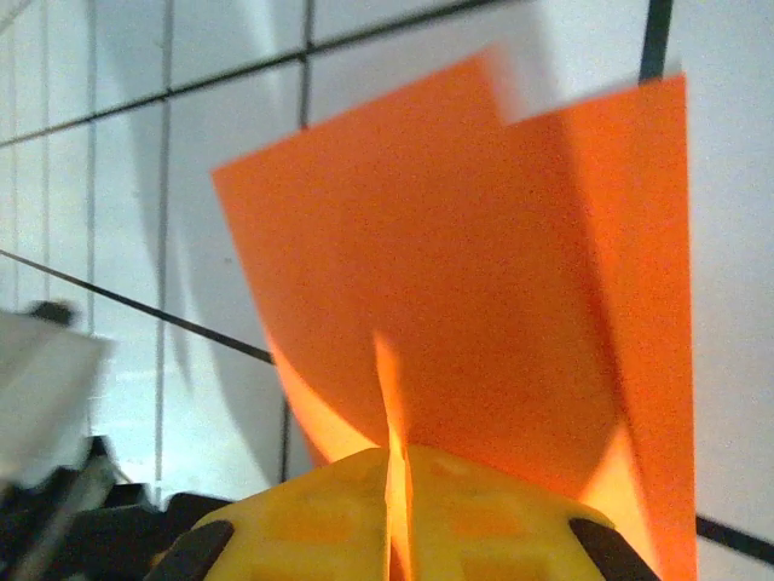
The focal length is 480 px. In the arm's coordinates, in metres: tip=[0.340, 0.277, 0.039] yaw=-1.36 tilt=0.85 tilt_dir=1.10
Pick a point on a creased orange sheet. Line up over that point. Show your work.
Creased orange sheet: pixel (512, 257)
Spot straight below the gripper: (477, 440)
Error right in the image ≈ 0.012 m
Error up in the image ≈ 0.043 m
Image right, in the arm's axes = (cos(yaw), sin(yaw)) = (cos(-1.36), sin(-1.36)) = (0.209, -0.978)
Image up, in the arm's axes = (-sin(yaw), cos(yaw)) = (0.978, 0.209)
Move = error right × image right + error up × image up = 0.012 × (0.209, -0.978) + 0.043 × (0.978, 0.209) = (0.045, -0.003) m
Goal = tip + move = (0.340, 0.277) + (0.045, -0.003) = (0.385, 0.274) m
Length of the move = √(0.045² + (-0.003)²) = 0.045 m
Lined up before the move (within 0.02 m)? 0.045 ≥ 0.02, so no
